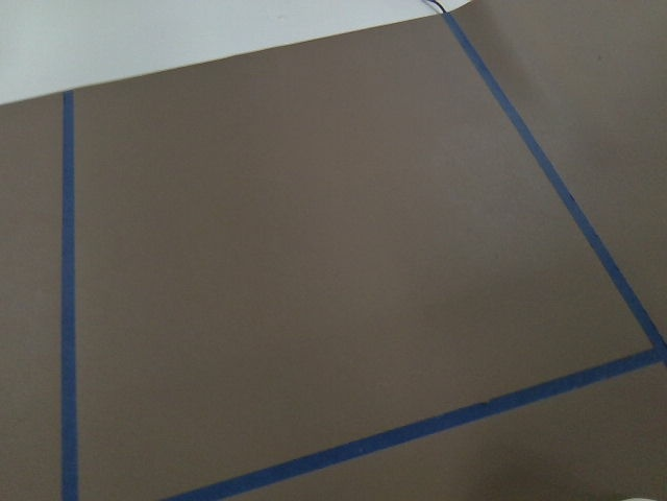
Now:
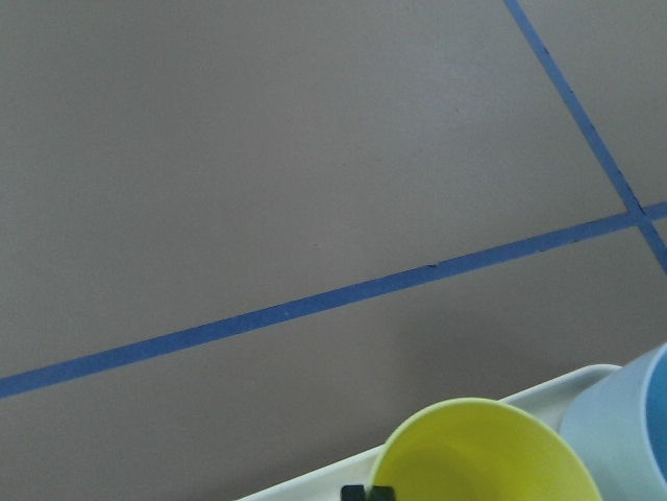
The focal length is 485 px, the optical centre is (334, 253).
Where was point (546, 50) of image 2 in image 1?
[572, 197]
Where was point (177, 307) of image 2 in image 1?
[270, 443]
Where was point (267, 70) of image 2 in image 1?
[333, 224]
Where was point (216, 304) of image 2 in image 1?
[302, 440]
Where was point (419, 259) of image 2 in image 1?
[472, 397]
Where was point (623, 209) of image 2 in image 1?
[650, 346]
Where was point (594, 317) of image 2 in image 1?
[630, 451]
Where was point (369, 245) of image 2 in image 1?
[429, 384]
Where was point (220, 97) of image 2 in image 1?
[296, 250]
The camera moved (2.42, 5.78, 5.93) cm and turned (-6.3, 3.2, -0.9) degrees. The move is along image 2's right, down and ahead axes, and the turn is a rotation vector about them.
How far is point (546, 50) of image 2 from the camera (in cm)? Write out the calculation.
Match in image 1: (572, 197)
Lens distortion: small
With the camera's turn undone = (572, 197) rotated by (6.3, -3.2, 0.9) degrees = (544, 148)
Disparity in y = 148 - 50 = 98 px
Pixels from centre = 148 - 253 = -105 px
Depth = (focal length * move down - pixels from centre * move ahead) / disparity = (485 * 5.78 - (-105) * 5.93) / 98 = (2803.3 - (-622.65)) / 98 = 3425.95 / 98 = 35.0 cm
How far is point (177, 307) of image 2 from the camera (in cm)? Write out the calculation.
Match in image 1: (270, 443)
Lens distortion: small
With the camera's turn undone = (270, 443) rotated by (6.3, -3.2, 0.9) degrees = (242, 384)
Disparity in y = 384 - 307 = 77 px
Pixels from centre = 384 - 253 = 131 px
Depth = (focal length * move down - pixels from centre * move ahead) / disparity = (485 * 5.78 - 131 * 5.93) / 77 = (2803.3 - 776.83) / 77 = 2026.47 / 77 = 26.3 cm
